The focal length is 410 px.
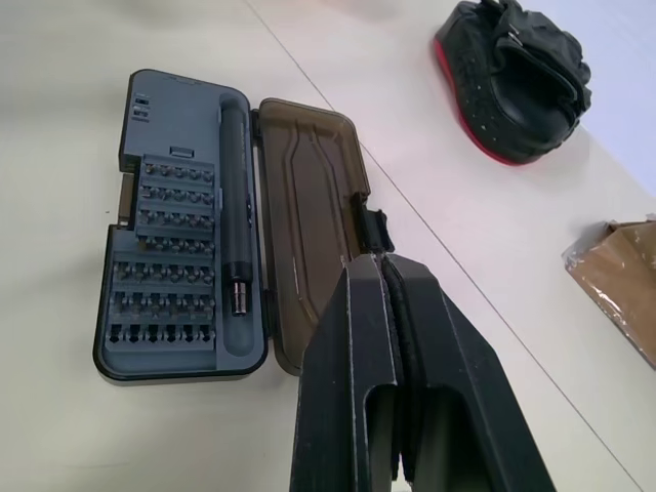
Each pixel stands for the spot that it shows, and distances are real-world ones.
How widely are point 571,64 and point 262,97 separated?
1.031 feet

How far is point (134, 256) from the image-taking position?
205mm

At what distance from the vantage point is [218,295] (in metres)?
0.212

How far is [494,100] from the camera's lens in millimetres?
395

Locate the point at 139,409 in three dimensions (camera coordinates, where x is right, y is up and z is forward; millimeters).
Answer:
(-83, -74, 181)

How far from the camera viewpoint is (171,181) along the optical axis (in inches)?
9.28

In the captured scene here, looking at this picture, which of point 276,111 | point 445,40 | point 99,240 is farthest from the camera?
point 445,40

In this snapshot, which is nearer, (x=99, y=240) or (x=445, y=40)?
(x=99, y=240)

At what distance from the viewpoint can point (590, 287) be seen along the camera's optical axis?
373 millimetres

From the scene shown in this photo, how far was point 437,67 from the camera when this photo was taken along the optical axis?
493 mm

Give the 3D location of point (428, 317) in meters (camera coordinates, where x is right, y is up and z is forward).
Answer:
(0.018, -0.012, 0.067)

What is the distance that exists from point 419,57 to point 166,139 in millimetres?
357

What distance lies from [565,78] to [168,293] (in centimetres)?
41.2

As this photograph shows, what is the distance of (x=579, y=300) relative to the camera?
38.3 centimetres

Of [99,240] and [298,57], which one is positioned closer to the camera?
[99,240]

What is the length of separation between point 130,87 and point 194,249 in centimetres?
12.4

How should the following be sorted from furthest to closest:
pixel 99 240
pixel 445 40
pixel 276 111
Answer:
pixel 445 40
pixel 276 111
pixel 99 240

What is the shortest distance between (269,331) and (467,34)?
363 mm

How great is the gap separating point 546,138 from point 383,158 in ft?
0.595

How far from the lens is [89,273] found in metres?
0.204

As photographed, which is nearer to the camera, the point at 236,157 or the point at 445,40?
the point at 236,157

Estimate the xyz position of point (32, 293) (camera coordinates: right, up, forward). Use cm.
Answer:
(-13.6, -2.3, 18.7)

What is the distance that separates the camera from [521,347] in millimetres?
317
